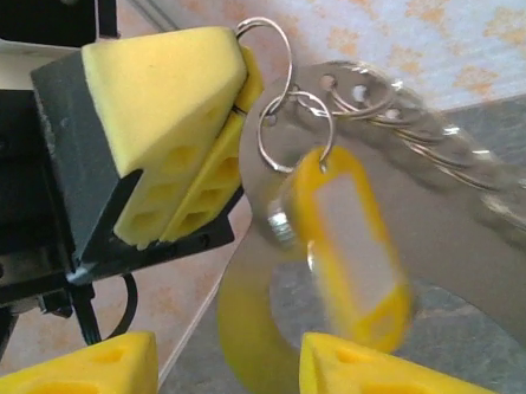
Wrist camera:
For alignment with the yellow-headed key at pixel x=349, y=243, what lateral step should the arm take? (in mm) 26 mm to the right or so.
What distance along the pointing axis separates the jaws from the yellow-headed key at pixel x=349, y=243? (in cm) 1.7 cm.
